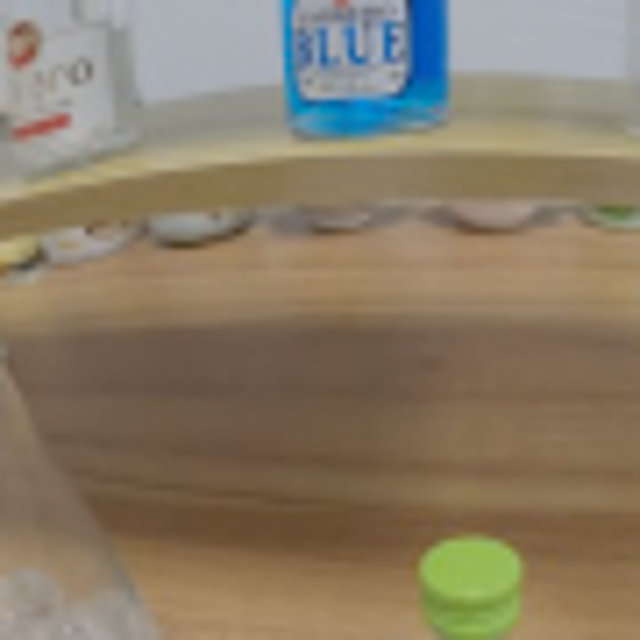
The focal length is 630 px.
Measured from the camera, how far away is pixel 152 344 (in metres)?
0.420

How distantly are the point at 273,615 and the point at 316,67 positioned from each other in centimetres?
18.0

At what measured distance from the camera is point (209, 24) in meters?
1.839

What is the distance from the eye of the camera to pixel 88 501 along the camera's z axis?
280 millimetres

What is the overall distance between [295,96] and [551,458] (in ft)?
0.664

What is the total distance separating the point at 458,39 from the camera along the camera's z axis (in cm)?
171.2

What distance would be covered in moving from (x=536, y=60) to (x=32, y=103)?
1.842 metres

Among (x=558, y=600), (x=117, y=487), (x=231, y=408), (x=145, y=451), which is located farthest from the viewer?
(x=231, y=408)

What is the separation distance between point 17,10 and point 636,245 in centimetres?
50.8

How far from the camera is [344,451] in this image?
29.0 centimetres

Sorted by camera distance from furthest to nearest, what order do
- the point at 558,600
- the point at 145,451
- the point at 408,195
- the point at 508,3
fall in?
the point at 508,3 > the point at 145,451 > the point at 558,600 > the point at 408,195

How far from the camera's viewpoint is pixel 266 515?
0.844 feet

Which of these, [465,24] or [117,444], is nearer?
[117,444]

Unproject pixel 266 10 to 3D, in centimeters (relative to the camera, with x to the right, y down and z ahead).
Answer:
(-21.2, -97.6, 178.9)

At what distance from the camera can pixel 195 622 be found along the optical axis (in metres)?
0.210

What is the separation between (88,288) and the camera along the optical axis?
54.9 centimetres

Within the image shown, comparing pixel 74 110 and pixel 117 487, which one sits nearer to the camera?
pixel 74 110

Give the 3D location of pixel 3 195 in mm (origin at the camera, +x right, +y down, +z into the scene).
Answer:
(-89, -36, 153)

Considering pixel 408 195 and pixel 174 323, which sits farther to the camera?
pixel 174 323

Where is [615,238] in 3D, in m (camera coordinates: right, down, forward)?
(0.262, -0.081, 0.516)

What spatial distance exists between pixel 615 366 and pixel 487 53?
165.0cm

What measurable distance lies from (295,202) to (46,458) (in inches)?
2.92

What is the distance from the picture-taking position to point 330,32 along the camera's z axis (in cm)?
12.5
